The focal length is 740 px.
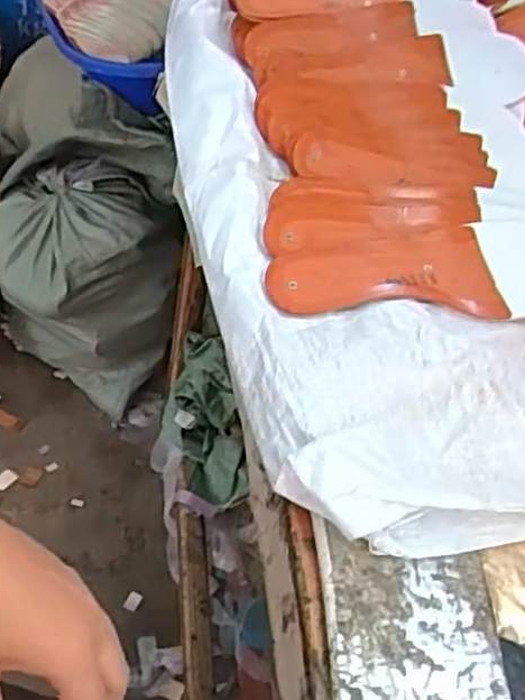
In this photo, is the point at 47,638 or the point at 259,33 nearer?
the point at 47,638

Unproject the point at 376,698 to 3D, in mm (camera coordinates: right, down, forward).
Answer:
(57, 173, 355)

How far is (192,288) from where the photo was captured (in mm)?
1061

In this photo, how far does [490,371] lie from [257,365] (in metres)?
0.15

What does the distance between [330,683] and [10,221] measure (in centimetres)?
102.3

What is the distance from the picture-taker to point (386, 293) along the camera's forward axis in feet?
1.70

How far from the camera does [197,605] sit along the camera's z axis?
94.6 centimetres

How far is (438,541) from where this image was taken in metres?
0.41

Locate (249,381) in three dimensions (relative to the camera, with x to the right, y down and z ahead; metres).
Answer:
(-0.008, 0.021, 0.473)

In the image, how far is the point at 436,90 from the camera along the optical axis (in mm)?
648

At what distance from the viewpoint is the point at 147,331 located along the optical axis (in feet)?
4.17

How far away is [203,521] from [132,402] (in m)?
0.38

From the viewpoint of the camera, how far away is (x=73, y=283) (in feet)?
3.64

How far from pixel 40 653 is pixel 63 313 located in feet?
2.77

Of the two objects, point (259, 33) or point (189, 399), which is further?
point (189, 399)

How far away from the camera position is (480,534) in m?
0.42

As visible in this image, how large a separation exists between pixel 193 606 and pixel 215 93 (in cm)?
63.1

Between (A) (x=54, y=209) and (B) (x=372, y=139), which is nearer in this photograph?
(B) (x=372, y=139)

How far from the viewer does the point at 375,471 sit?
1.349 feet

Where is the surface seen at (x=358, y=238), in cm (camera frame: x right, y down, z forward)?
(7.0, -8.1, 54.7)

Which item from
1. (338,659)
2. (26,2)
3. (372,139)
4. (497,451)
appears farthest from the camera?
(26,2)

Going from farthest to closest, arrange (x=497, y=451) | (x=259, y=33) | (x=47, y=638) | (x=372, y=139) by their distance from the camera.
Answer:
(x=259, y=33) → (x=372, y=139) → (x=497, y=451) → (x=47, y=638)

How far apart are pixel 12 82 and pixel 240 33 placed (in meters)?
0.90
